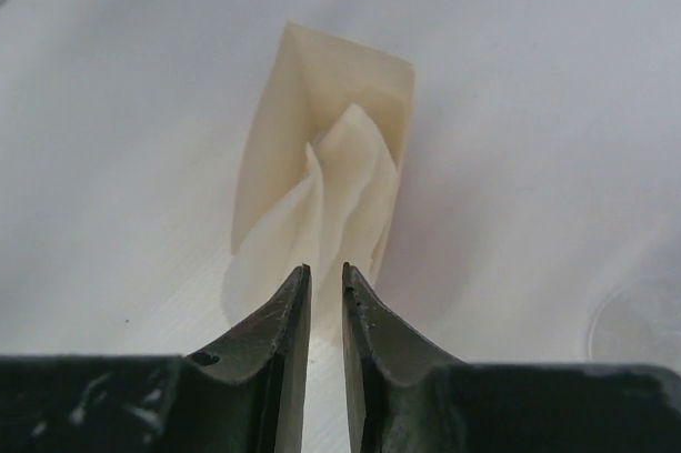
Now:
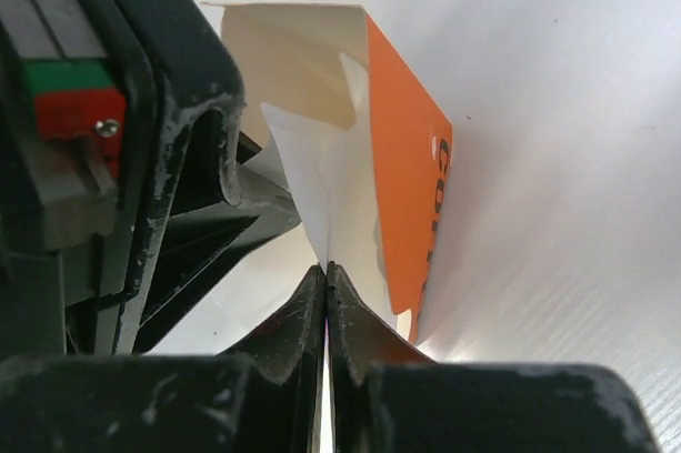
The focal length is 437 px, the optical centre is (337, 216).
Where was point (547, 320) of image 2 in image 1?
[444, 325]
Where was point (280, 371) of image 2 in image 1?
on the gripper
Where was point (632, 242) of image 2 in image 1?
[508, 271]
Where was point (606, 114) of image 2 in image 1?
[500, 175]
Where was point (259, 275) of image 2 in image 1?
[187, 268]
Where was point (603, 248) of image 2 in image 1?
[489, 273]
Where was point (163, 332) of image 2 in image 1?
moved
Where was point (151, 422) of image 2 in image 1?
on the gripper
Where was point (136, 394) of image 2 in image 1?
on the gripper
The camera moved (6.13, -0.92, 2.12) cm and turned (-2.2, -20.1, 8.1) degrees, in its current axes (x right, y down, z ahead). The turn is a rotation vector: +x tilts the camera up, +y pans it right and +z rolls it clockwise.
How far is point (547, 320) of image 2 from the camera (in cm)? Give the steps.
Same point in image 1: (444, 325)
Lens distortion: small
With the camera's turn undone = (444, 325) rotated by (2.2, 20.1, -8.1) degrees = (645, 294)
Disparity in x = 645 − 547 = 98 px
Pixels from centre = 645 − 337 = 308 px
Depth = (focal length × move right − pixels from centre × move ahead) ÷ disparity = (437 × 6.13 − 308 × 2.12) ÷ 98 = (2678.81 − 652.96) ÷ 98 = 2025.85 ÷ 98 = 20.7 cm
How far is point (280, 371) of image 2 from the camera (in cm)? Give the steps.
Same point in image 1: it moves with the camera, so can't triangulate
Depth ≈ 6.7 cm
